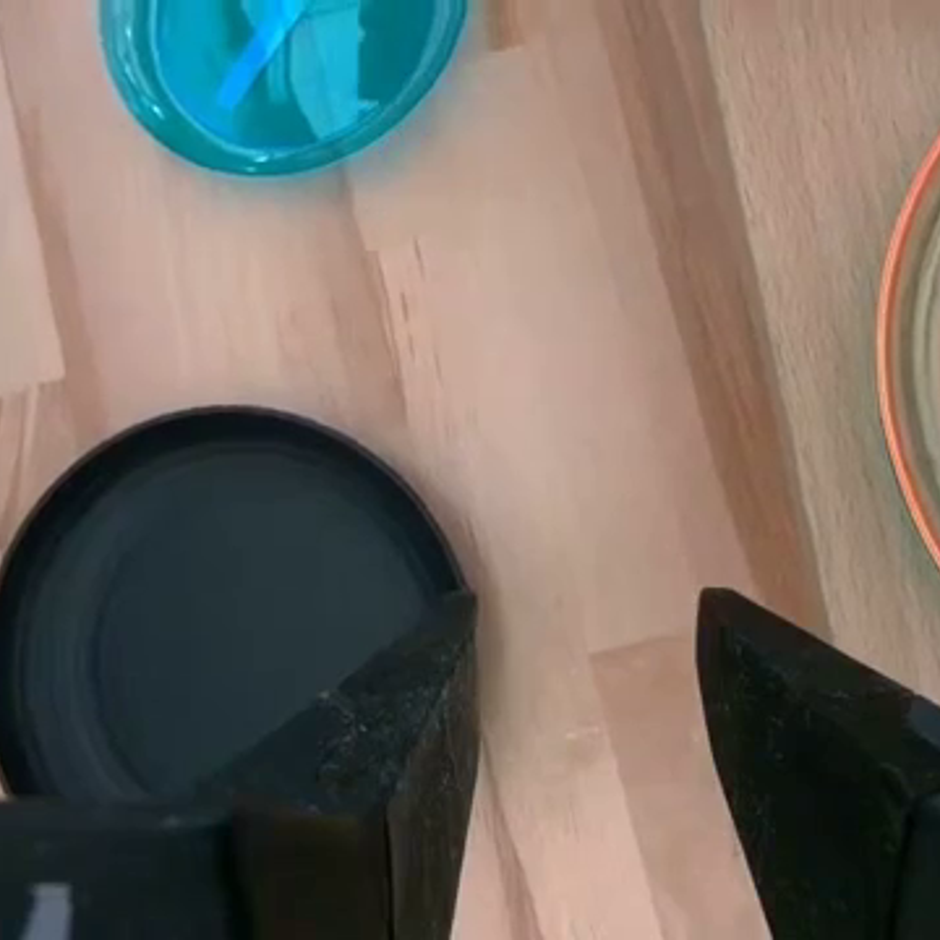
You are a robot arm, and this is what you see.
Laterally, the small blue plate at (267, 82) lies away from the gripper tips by 0.11 m left.
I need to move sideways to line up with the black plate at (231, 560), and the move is 0.12 m left.
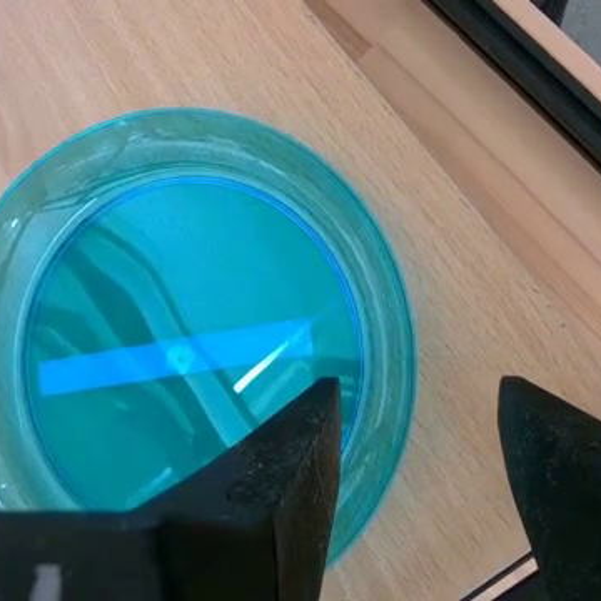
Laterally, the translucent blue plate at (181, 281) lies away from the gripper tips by 0.07 m left.
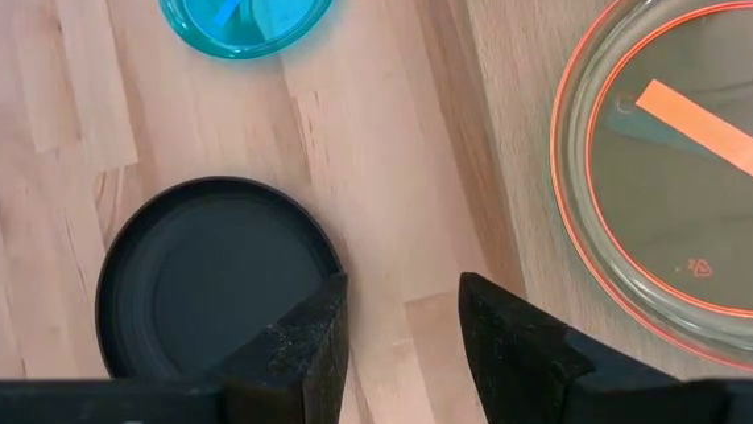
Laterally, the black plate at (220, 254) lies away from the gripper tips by 0.13 m left.
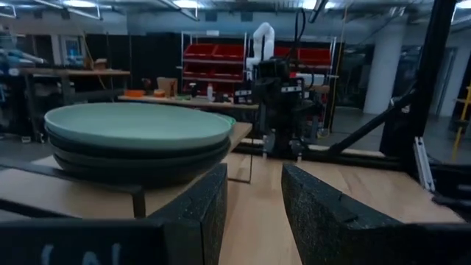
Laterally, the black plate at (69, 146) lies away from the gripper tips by 0.15 m left.
